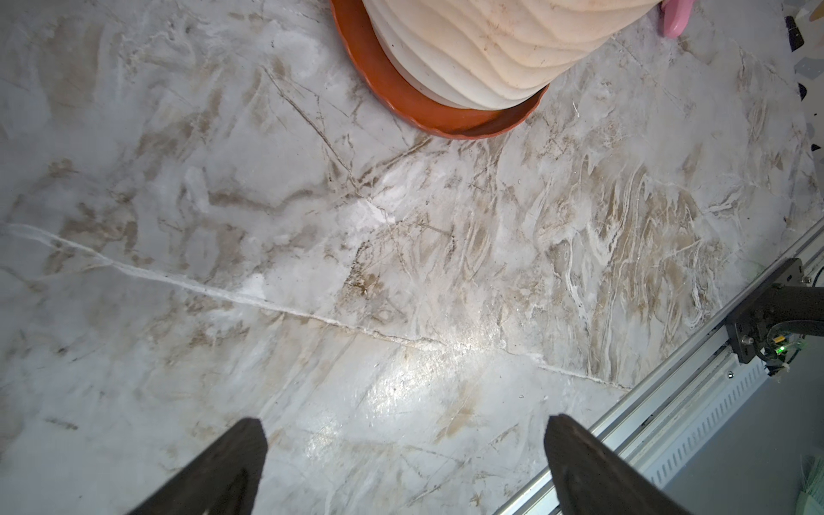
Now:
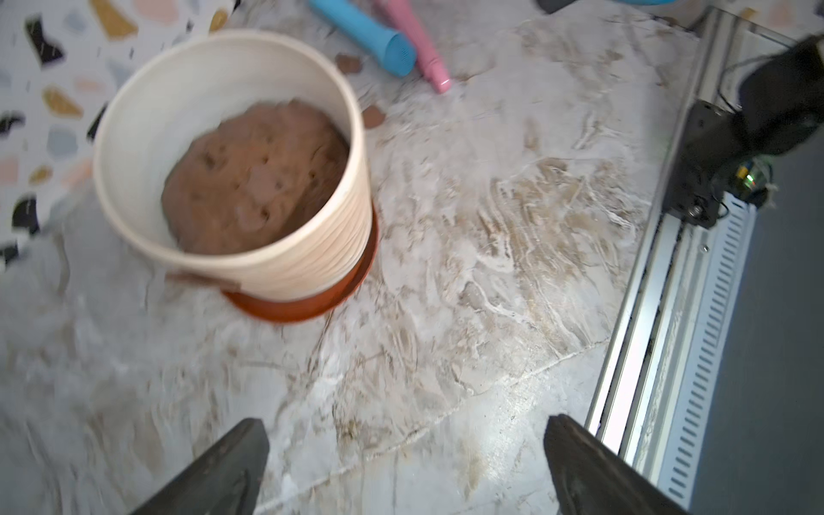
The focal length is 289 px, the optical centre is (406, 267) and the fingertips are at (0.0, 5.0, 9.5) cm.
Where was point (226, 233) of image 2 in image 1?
out of view
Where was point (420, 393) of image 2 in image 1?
[459, 307]
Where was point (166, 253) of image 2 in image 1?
out of view
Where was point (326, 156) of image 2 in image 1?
out of view
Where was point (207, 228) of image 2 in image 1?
out of view
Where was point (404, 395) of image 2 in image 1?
[443, 296]
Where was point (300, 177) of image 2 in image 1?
out of view
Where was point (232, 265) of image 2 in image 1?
out of view
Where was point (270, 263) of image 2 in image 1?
out of view
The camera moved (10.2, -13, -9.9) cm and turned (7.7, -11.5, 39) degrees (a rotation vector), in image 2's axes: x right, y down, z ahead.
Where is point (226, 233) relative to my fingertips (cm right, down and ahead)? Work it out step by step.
In image 1: out of view, so can't triangulate
Estimated depth ≈ 26.7 cm
Right of the camera = (x − centre x) × depth ÷ focal length = (226 − 406) × 26.7 ÷ 289 = -16.6 cm
Down from the camera = (y − centre y) × depth ÷ focal length = (233 − 267) × 26.7 ÷ 289 = -3.1 cm
Offset = (right, down, depth) − fingertips = (-16.6, -3.1, 26.7) − (0.0, 5.0, 9.5) = (-16.6, -8.1, 17.2) cm
Between the fingers? no
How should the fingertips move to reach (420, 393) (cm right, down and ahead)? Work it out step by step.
In image 1: (459, 307)
Lens distortion: small
With the camera's turn undone = (459, 307) rotated by (-7.7, 11.5, -39) degrees = (548, 282)
Shift in x = 548 − 420 = 128 px
Pixels from centre = 548 − 406 = 142 px
Depth = (focal length × move right − pixels from centre × move ahead) ÷ shift = (289 × 10.2 − 142 × (-9.9)) ÷ 128 = (2947.8 − (-1405.8)) ÷ 128 = 4353.6 ÷ 128 = 34.0 cm
Right of the camera ≈ 1.7 cm
Down from the camera ≈ 13.9 cm
Offset = (right, down, depth) − fingertips = (1.7, 13.9, 34.0) − (0.0, 5.0, 9.5) = (1.7, 8.9, 24.5) cm
Between the fingers? no
